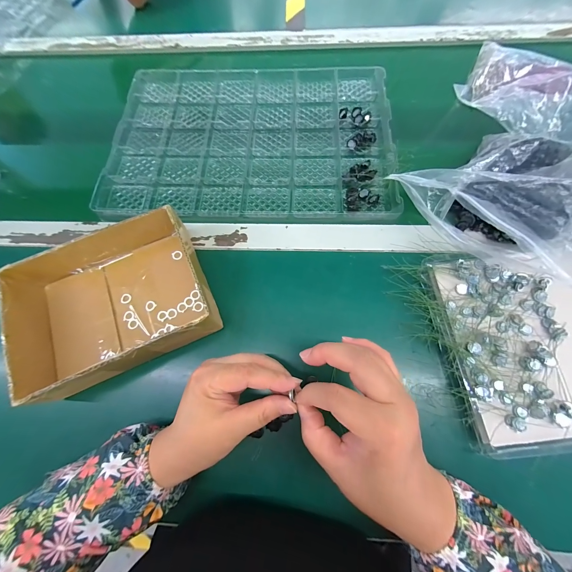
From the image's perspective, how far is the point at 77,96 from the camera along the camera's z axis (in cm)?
131.3

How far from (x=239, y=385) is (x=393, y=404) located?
0.356ft

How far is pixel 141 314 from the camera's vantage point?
30.9cm

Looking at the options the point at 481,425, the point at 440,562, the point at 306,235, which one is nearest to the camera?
the point at 440,562

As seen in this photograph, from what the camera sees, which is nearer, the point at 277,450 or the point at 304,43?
the point at 277,450

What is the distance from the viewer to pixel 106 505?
184mm

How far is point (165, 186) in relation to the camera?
0.385 metres

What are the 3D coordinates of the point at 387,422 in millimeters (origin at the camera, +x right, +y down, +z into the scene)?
(62, 83, 149)

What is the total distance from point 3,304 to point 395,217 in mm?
481

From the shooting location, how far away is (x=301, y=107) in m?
0.436

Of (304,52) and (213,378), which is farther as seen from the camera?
(304,52)

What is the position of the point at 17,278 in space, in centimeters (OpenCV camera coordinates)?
(-32.3, -0.9, 29.5)

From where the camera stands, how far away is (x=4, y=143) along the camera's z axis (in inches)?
43.78

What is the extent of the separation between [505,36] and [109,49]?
31.10 inches

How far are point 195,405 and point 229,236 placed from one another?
0.226 meters

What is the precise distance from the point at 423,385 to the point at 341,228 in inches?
8.56

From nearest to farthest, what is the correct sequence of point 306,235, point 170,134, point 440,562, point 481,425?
point 440,562 < point 481,425 < point 306,235 < point 170,134

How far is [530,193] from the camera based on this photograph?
0.770 ft

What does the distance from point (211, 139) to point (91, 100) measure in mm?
1562

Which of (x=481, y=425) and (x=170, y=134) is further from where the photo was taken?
(x=170, y=134)

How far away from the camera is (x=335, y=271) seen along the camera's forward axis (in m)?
0.326

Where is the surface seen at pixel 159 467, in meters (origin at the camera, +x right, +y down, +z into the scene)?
(-0.099, 0.142, 0.190)

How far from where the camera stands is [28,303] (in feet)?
0.966
